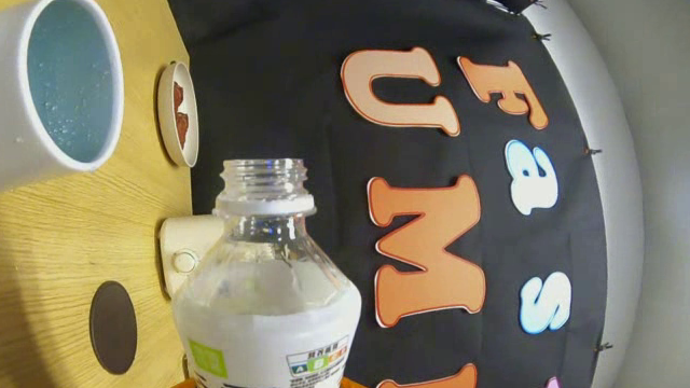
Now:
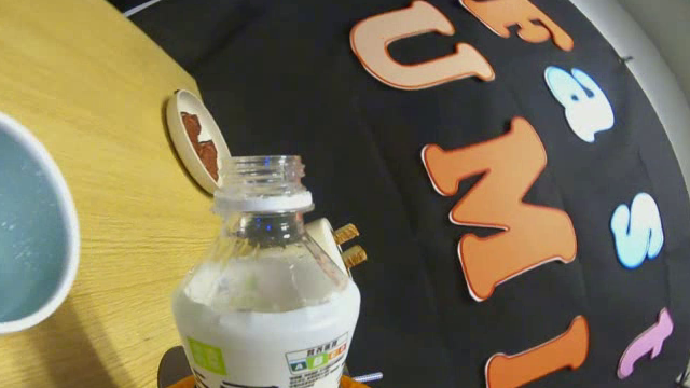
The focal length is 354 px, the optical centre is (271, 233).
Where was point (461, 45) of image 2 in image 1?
[440, 98]
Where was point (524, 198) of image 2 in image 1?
[448, 247]
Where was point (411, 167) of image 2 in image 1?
[355, 193]
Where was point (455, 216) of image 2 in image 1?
[381, 246]
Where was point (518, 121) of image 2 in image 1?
[464, 179]
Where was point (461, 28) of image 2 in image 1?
[447, 83]
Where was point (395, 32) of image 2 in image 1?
[385, 70]
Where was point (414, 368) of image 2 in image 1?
hidden
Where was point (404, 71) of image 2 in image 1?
[379, 107]
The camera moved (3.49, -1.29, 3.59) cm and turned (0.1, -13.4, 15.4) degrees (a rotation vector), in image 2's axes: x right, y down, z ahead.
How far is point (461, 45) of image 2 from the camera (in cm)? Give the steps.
Same point in image 1: (440, 98)
Lens distortion: too large to triangulate
Estimated depth ≈ 61.5 cm
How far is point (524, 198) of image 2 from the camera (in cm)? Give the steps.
Same point in image 1: (448, 247)
Lens distortion: too large to triangulate
Estimated depth ≈ 56.1 cm
